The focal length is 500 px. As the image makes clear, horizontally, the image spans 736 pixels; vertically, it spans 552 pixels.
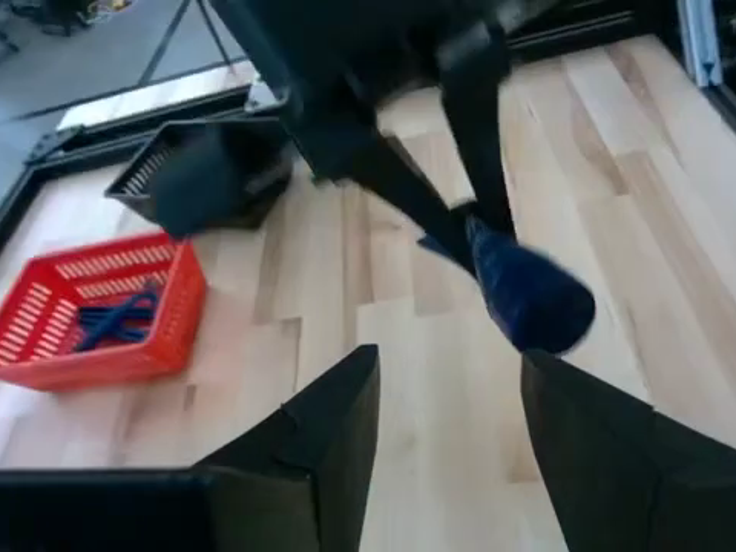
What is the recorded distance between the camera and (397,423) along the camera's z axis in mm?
307

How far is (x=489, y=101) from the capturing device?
0.16 meters

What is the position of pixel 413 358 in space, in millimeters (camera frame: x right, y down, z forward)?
(31, 55, 334)

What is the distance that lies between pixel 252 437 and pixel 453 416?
0.25 m

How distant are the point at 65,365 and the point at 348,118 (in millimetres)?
308

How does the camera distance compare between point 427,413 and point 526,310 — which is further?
point 427,413

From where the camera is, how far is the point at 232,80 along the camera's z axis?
2.175 feet

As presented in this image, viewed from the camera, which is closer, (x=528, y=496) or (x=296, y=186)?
(x=528, y=496)

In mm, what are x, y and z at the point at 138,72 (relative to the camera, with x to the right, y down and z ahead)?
(-1271, -1134, 2867)

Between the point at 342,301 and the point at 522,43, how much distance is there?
1.115 ft

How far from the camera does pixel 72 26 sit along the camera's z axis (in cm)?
372.4

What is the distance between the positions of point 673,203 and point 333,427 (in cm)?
37.0

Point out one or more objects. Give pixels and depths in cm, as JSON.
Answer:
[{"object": "tube", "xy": [532, 299], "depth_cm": 13.8}]

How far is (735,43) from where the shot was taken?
1.584ft

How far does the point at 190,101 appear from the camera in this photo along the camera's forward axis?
629 mm

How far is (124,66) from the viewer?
2995 millimetres

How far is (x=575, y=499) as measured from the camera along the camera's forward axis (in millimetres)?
77

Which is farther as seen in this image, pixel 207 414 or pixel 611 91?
pixel 611 91
